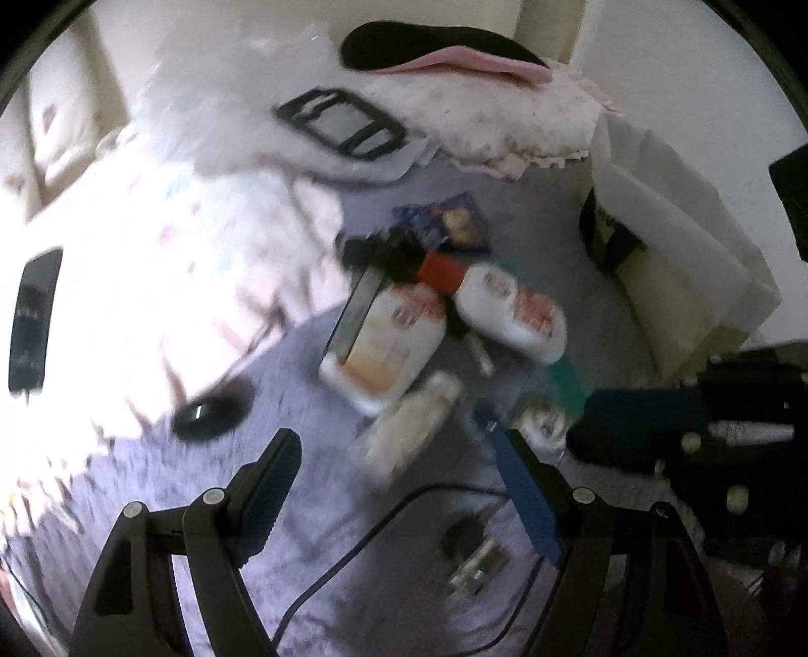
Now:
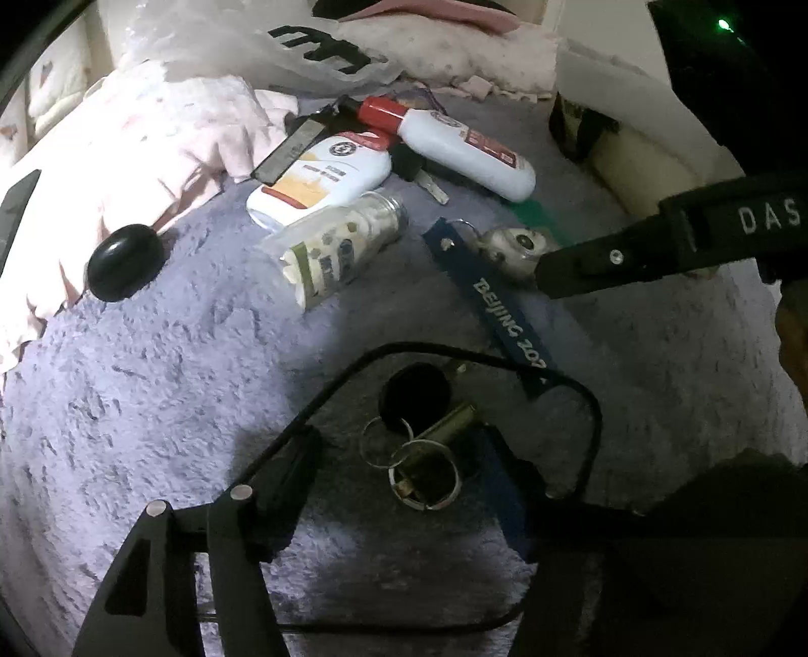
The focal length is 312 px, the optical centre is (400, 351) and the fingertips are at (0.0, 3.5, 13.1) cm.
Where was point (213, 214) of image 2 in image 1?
[285, 366]
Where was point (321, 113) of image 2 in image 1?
[374, 245]
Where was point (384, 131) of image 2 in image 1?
[439, 292]
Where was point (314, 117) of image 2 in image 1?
[369, 256]
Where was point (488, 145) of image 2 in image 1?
[532, 313]
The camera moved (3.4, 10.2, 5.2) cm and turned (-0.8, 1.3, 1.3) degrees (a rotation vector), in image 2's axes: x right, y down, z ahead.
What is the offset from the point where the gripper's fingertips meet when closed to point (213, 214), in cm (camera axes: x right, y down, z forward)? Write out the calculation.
In image 1: (285, 366)
Lens distortion: too large to triangulate
Estimated depth ≈ 16.7 cm
Right of the camera ≈ -12.5 cm
Down from the camera ≈ -9.2 cm
Offset = (right, down, depth) - fingertips = (-12.5, -9.2, 16.7) - (0.0, 3.5, 13.1) = (-12.5, -12.7, 3.6) cm
Between the fingers? no
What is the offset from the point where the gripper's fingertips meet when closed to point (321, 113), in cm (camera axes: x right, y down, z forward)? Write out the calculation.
In image 1: (374, 245)
Lens distortion: too large to triangulate
Estimated depth ≈ 18.1 cm
Right of the camera ≈ -6.0 cm
Down from the camera ≈ -18.1 cm
Offset = (right, down, depth) - fingertips = (-6.0, -18.1, 18.1) - (0.0, 3.5, 13.1) = (-6.0, -21.6, 5.0) cm
Between the fingers? no
